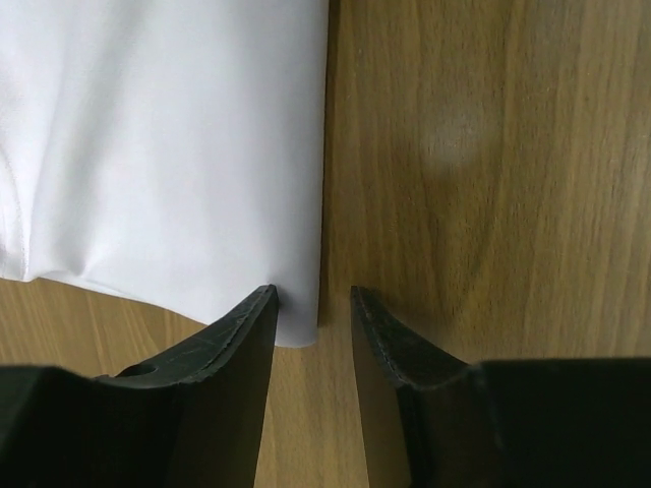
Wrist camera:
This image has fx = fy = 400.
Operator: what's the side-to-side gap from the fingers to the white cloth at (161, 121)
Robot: Maybe 0.060 metres left.
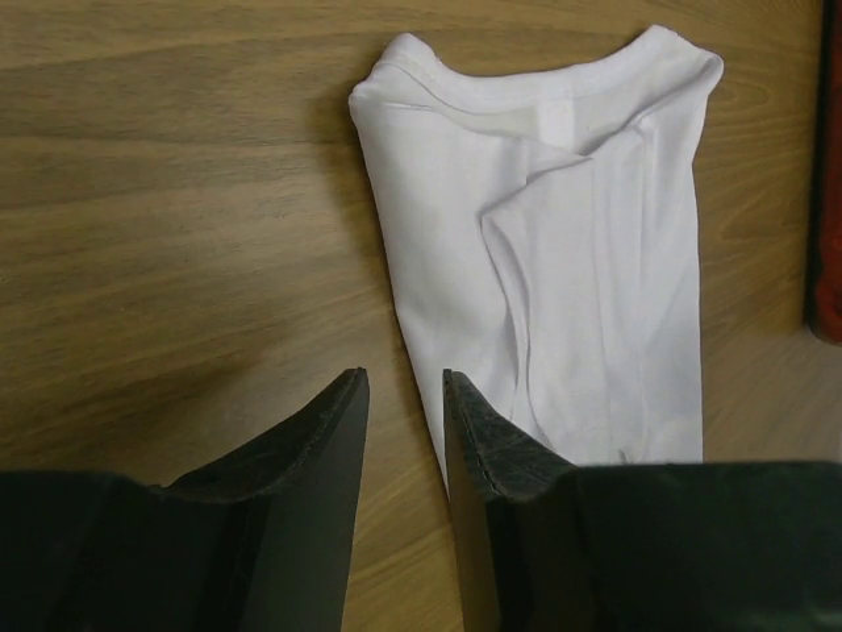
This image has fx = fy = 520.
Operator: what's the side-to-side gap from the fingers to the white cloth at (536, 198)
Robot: Maybe 0.052 metres right.
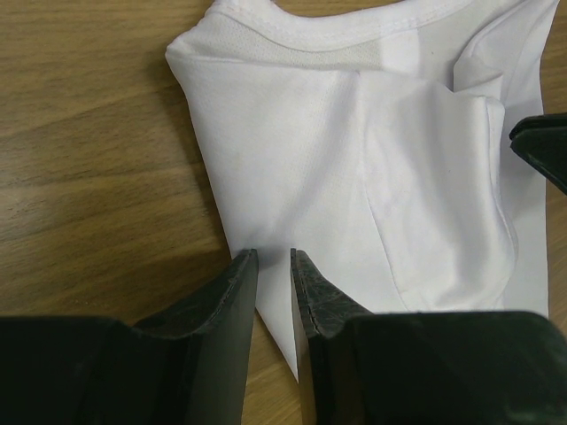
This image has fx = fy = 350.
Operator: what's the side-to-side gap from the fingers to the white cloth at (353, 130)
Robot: Maybe 0.037 metres right.
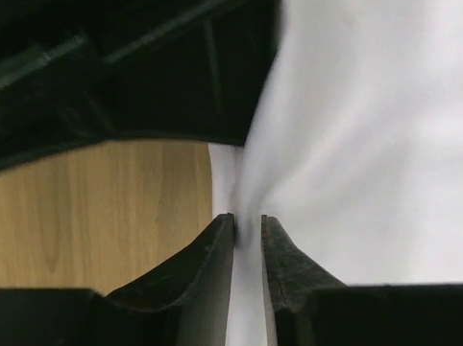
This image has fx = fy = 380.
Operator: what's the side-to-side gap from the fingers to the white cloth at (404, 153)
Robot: Maybe 0.073 metres right.
